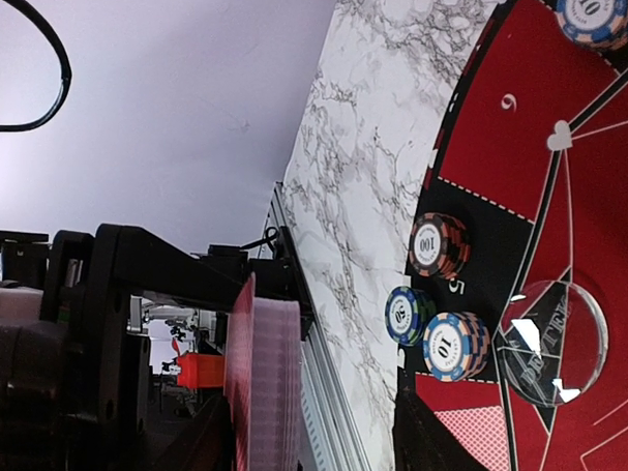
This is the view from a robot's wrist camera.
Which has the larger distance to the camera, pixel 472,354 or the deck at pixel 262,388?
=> Pixel 472,354.
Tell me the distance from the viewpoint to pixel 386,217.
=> Around 11.9 in.
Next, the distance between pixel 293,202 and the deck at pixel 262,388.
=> Around 19.3 in.
